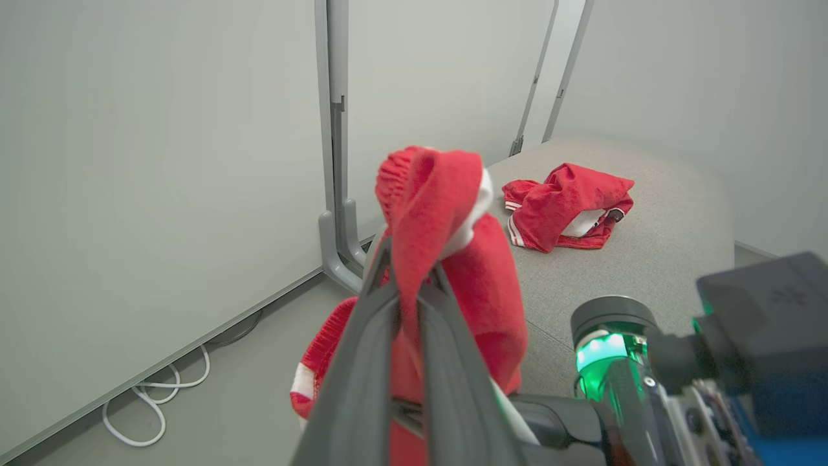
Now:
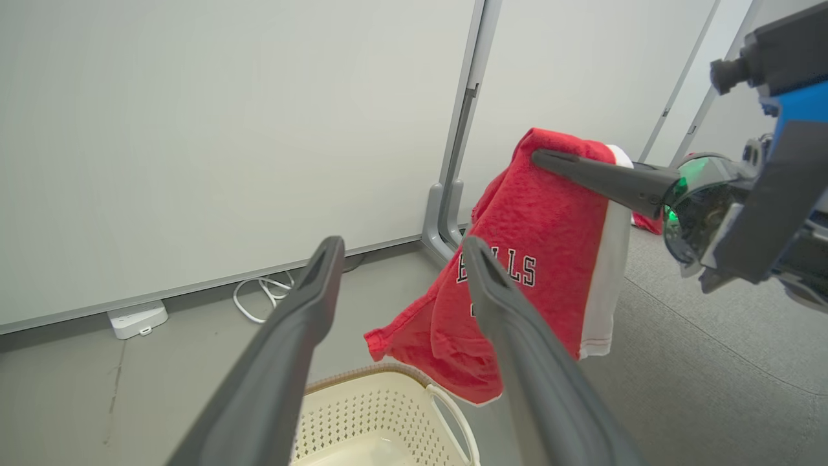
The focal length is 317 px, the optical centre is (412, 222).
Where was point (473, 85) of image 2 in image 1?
[339, 98]
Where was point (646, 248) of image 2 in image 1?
[541, 273]
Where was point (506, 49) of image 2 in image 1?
[366, 51]
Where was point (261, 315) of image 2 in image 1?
[146, 434]
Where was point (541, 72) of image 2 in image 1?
[411, 68]
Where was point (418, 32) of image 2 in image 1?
[248, 54]
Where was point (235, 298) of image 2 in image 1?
[106, 419]
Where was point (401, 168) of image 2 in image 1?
[276, 210]
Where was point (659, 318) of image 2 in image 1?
[564, 357]
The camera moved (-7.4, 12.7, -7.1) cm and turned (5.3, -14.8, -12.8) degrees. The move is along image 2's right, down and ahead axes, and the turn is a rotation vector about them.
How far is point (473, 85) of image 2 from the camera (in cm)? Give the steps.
In image 1: (339, 98)
Lens distortion: small
Corrected for the turn = (339, 98) rotated by (-5.3, 14.8, 12.8) degrees = (447, 129)
Shift in y = 129 - 85 = 44 px
Pixels from centre = 129 - 222 = -93 px
Depth = (focal length · move down - pixels from centre · move ahead) / shift = (317 · 12.7 - (-93) · (-7.1)) / 44 = (4025.9 - 660.3) / 44 = 3365.6 / 44 = 76.5 cm
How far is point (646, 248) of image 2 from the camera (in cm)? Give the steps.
In image 1: (541, 273)
Lens distortion: small
Corrected for the turn = (541, 273) rotated by (-5.3, 14.8, 12.8) degrees = (633, 357)
Shift in y = 357 - 248 = 109 px
Pixels from centre = 357 - 222 = 135 px
Depth = (focal length · move down - pixels from centre · move ahead) / shift = (317 · 12.7 - 135 · (-7.1)) / 109 = (4025.9 - (-958.5)) / 109 = 4984.4 / 109 = 45.7 cm
